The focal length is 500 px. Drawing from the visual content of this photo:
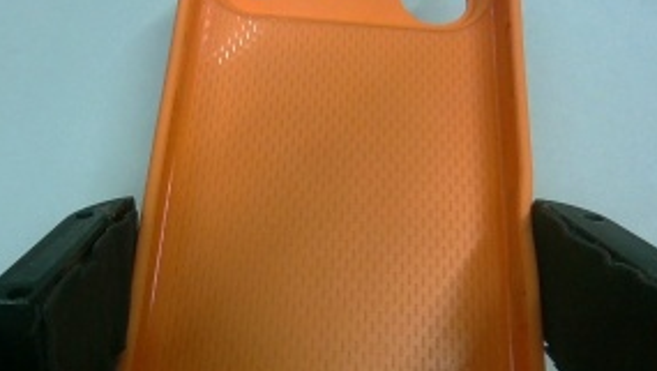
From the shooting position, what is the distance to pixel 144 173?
0.474 ft

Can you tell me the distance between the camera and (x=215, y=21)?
0.360 feet

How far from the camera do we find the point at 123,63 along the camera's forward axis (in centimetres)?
16.2

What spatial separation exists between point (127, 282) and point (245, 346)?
0.024m

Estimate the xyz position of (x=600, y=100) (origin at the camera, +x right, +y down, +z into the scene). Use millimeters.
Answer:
(82, -26, 162)

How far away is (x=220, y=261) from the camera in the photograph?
9.1 cm

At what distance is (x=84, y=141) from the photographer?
14.9 cm

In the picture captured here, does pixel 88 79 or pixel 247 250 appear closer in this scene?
pixel 247 250

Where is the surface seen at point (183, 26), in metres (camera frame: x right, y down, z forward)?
(-0.030, -0.033, 0.103)

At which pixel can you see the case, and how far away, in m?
[337,236], 0.095 m

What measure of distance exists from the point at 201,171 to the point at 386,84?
4.3 cm

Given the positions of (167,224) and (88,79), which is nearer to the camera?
(167,224)

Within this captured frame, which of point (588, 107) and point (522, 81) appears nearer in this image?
point (522, 81)

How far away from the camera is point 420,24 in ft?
0.375

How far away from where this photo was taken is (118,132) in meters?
0.151

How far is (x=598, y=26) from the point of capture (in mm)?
175

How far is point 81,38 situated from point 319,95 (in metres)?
0.107

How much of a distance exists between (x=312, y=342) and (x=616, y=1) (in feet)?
0.533
